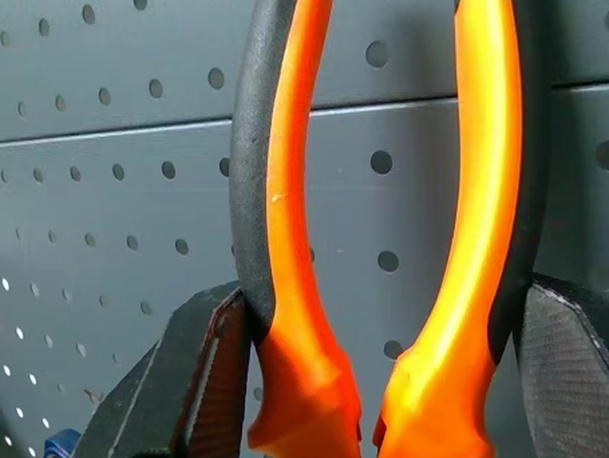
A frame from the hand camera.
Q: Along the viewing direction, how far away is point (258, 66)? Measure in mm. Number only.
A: 84
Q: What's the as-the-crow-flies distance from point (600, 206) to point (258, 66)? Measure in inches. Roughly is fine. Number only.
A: 3
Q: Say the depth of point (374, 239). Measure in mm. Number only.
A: 136
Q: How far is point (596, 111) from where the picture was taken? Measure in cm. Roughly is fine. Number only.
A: 10
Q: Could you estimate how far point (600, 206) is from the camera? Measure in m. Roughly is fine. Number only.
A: 0.10
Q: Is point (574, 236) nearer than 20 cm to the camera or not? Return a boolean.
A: true
